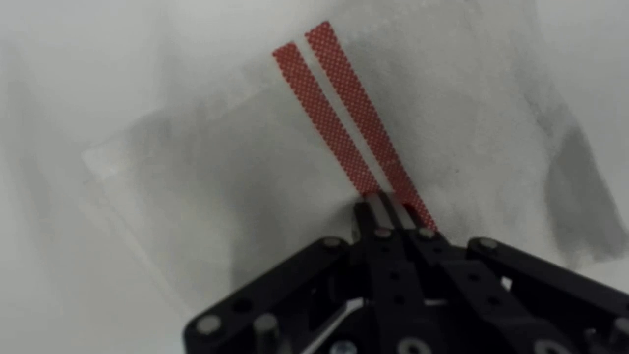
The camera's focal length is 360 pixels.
Input: Let me check the distance from the point at [226, 21] to the point at [42, 86].
Options: 8.9 centimeters | 4.7 centimeters
Output: 8.9 centimeters
Input: From the camera, how far is the point at [42, 86]?
Options: 65.2 centimeters | 32.4 centimeters | 16.1 centimeters
Output: 16.1 centimeters
Input: Give the depth of the point at [207, 96] relative to the camera.
Options: 25.3 centimeters | 15.9 centimeters
Output: 15.9 centimeters
Input: Which one is more distant from the lens: the point at [114, 308] or the point at [311, 136]?
Options: the point at [114, 308] | the point at [311, 136]
Output: the point at [114, 308]
Input: how far is the point at [83, 222] from the point at [512, 168] in real life
Options: 20.5 centimeters | 10.9 centimeters | 3.1 centimeters | 5.8 centimeters
Output: 20.5 centimeters
Input: Need depth of the point at [512, 168] from the camera.
Options: 16.4 centimeters | 61.3 centimeters | 31.7 centimeters
Output: 16.4 centimeters
